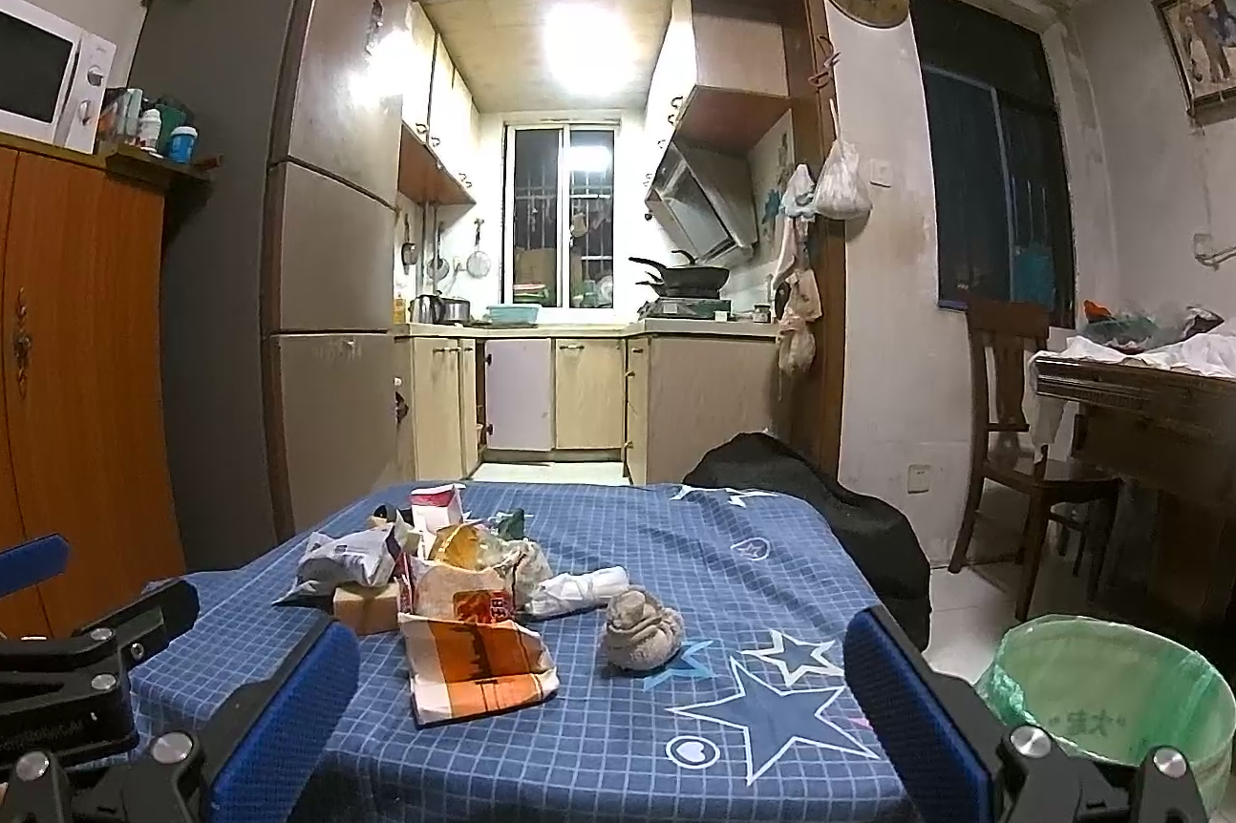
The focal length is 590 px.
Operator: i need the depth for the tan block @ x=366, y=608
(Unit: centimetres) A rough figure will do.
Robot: 45 centimetres
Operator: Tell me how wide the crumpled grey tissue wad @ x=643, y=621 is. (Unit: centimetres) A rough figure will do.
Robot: 6 centimetres
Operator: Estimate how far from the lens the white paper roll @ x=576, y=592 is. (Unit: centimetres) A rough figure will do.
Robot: 45 centimetres
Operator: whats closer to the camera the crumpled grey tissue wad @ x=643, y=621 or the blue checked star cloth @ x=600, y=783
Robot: the blue checked star cloth
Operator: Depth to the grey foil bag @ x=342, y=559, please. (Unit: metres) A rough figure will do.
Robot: 0.46 metres
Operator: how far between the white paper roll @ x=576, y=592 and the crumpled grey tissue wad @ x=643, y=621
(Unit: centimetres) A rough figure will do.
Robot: 8 centimetres
